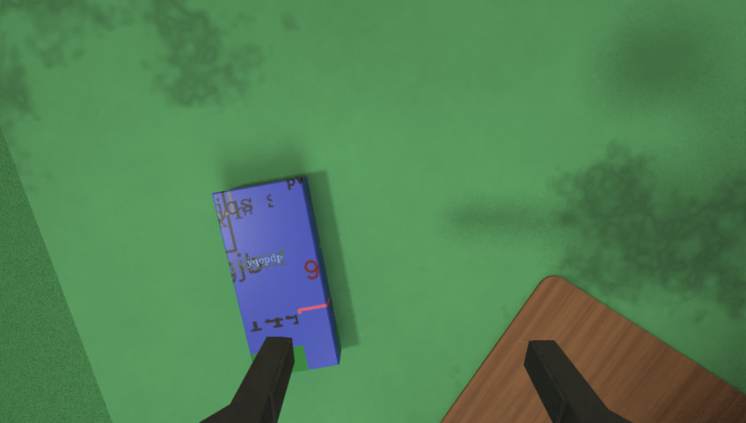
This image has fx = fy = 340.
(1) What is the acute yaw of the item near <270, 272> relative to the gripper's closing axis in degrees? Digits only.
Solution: 80
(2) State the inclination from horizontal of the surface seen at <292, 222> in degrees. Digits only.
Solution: 0
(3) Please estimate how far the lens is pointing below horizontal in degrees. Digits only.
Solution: 82
